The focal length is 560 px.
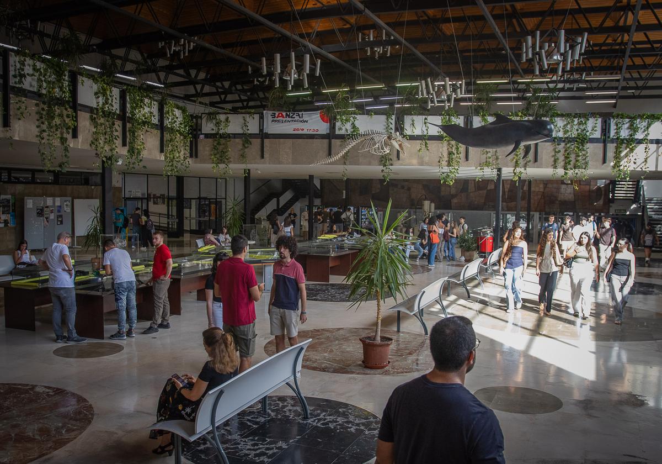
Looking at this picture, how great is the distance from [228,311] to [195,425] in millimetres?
1673

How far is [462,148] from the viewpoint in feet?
55.2

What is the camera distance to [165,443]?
4.38 meters

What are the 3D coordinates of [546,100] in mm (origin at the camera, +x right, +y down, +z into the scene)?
(6227, -3794, 16047)

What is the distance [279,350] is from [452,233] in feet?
44.9

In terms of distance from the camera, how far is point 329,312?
10109 mm

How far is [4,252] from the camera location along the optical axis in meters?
18.1

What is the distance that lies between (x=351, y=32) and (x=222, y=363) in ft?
47.5

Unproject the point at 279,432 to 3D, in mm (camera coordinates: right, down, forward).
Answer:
(-435, 1709, 4742)

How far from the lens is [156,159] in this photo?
15.0m

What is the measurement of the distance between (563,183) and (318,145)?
60.1ft

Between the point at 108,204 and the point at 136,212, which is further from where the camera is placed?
the point at 136,212

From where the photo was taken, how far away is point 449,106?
614 inches

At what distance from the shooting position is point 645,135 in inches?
613

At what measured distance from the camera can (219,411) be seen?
13.2 feet

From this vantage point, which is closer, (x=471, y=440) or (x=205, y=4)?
(x=471, y=440)

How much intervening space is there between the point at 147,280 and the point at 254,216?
20427 millimetres

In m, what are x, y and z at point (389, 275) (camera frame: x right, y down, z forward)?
(0.67, 0.50, 6.37)

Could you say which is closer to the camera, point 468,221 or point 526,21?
point 526,21

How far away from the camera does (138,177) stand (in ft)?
85.7

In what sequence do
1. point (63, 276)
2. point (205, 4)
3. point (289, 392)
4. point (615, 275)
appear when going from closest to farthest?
point (289, 392), point (63, 276), point (615, 275), point (205, 4)

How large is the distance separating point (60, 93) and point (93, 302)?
190 inches

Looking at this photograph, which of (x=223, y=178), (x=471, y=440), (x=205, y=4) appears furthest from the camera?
(x=223, y=178)
